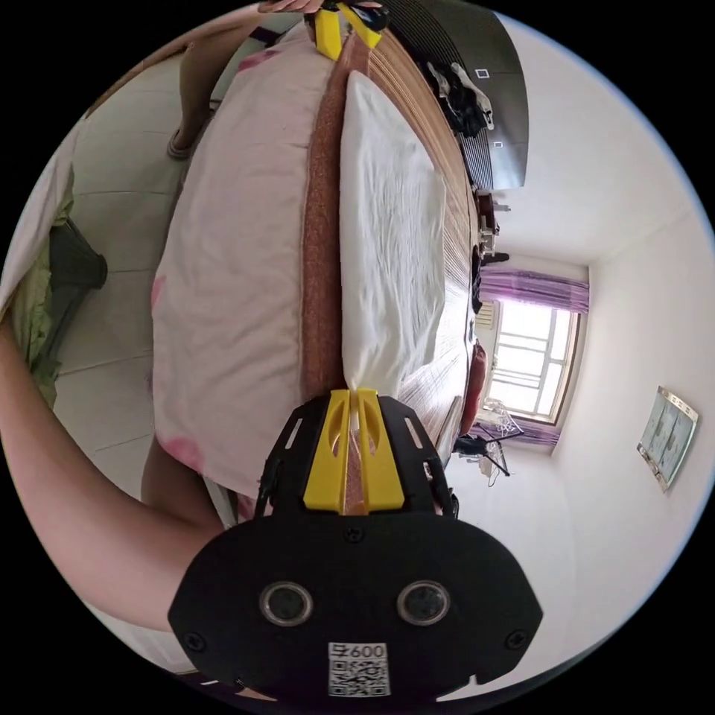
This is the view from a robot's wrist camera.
The camera sees the spot at x=482, y=336 at a depth of three hundred seventy-two centimetres.
The camera sees the spot at x=496, y=338 at a depth of three hundred fifty-eight centimetres.
The camera sees the spot at x=528, y=260 at a depth of two hundred eighty-one centimetres.
The camera sees the spot at x=485, y=464 at a depth of two hundred forty-five centimetres.
